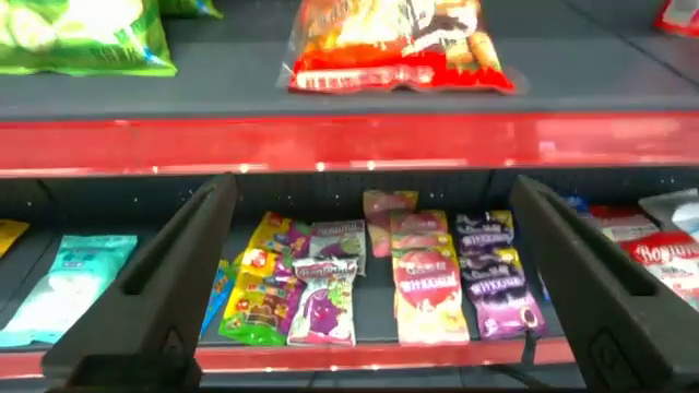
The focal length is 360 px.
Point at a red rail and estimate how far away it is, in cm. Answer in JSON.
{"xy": [350, 142], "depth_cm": 26.8}
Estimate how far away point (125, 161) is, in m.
0.271
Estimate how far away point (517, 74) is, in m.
0.302
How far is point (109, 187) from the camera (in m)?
0.685
